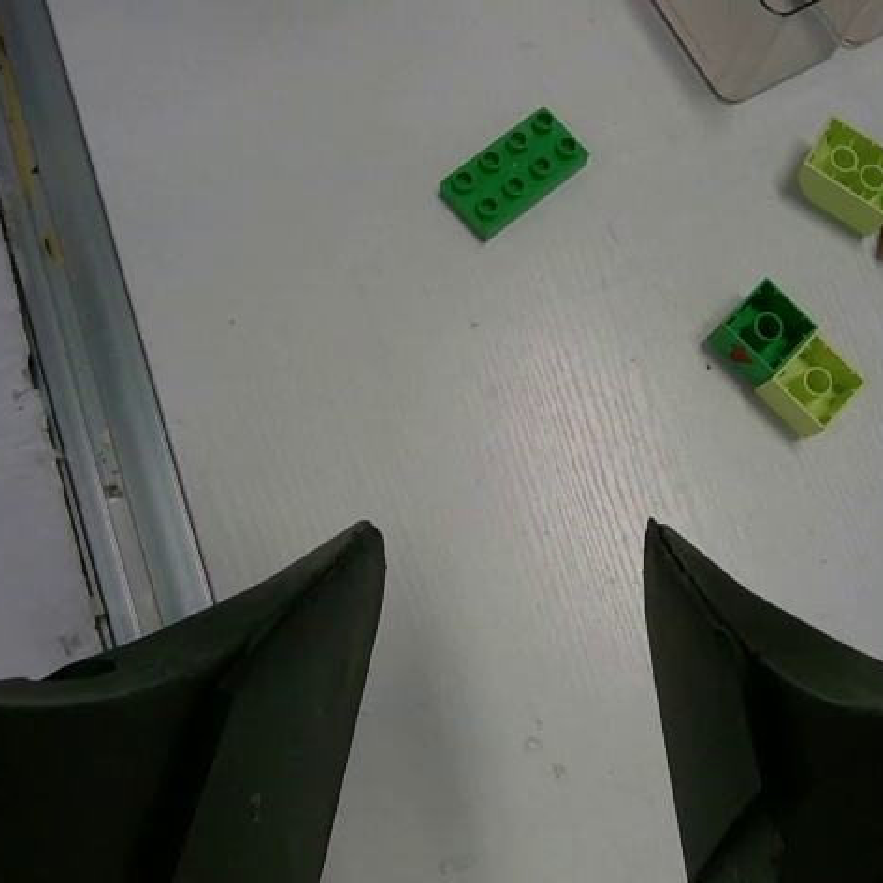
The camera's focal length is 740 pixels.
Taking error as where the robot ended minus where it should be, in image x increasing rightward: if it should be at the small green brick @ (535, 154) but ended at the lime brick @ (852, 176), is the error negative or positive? Positive.
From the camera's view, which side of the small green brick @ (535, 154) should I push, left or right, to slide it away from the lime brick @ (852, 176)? Right.
